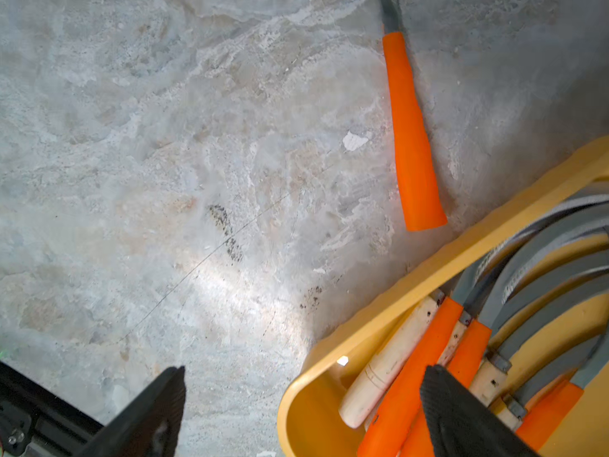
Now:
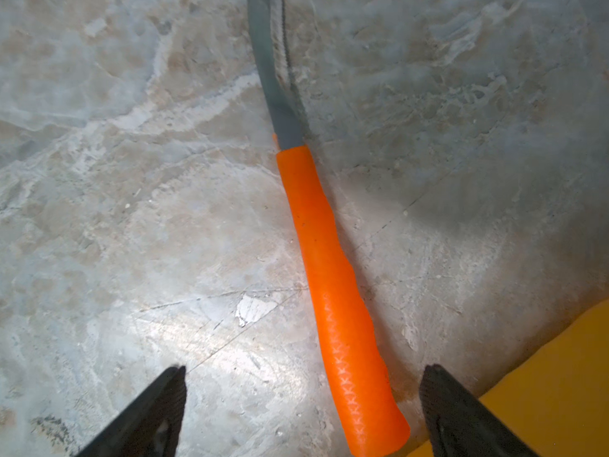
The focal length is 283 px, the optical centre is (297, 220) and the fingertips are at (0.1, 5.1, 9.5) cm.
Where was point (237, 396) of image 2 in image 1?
[335, 202]
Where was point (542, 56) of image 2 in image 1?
out of view
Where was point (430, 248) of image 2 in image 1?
[473, 107]
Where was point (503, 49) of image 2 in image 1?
out of view
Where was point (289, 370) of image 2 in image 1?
[370, 186]
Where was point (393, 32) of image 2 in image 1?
out of view
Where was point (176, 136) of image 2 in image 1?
[322, 27]
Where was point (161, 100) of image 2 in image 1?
[317, 4]
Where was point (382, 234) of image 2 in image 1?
[441, 96]
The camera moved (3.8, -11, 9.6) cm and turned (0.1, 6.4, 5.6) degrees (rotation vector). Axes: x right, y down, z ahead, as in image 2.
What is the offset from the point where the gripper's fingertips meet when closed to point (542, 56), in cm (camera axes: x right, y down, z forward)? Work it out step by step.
Same point in image 1: out of view, so can't triangulate
Estimated depth ~ 13.1 cm
Right of the camera ~ 11.3 cm
Down from the camera ~ -7.1 cm
From the fingertips = (right, down, depth) - fingertips = (11.3, -7.1, 13.1) - (0.1, 5.1, 9.5) = (11.2, -12.2, 3.6) cm
If I closed now, would that point be between the fingertips? no
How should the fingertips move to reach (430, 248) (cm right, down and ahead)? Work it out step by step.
Same point in image 1: (473, 107)
Lens distortion: small, but non-square pixels can throw off triangulation
Estimated depth ~ 14.6 cm
Right of the camera = (x - centre x) * depth / focal length = (430 - 297) * 14.6 / 283 = 6.9 cm
Down from the camera = (y - centre y) * depth / focal length = (248 - 220) * 14.6 / 283 = 1.4 cm
From the fingertips = (right, down, depth) - fingertips = (6.9, 1.4, 14.6) - (0.1, 5.1, 9.5) = (6.8, -3.7, 5.1) cm
If I closed now, would that point be between the fingertips? no
